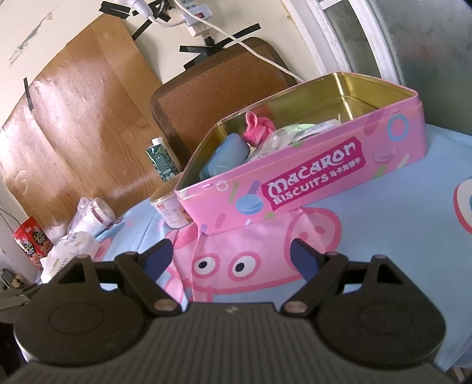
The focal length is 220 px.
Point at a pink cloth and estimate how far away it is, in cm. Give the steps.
Position in the image: (258, 130)
Endpoints: (243, 139), (265, 116)
Apparent size = √((265 - 243)² + (139 - 116)²) = 32 px
Physical size ≈ 5.7 cm
Depth = focal length · physical size / apparent size = 220 · 5.7 / 32 = 39.2 cm
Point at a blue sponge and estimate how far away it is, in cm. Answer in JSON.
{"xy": [226, 158], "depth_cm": 32.0}
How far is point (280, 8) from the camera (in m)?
0.436
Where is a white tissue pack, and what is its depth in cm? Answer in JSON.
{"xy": [73, 248], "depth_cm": 35.4}
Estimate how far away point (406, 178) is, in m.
0.159
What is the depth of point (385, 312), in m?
0.043
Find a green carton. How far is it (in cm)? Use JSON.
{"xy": [162, 159], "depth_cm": 50.7}
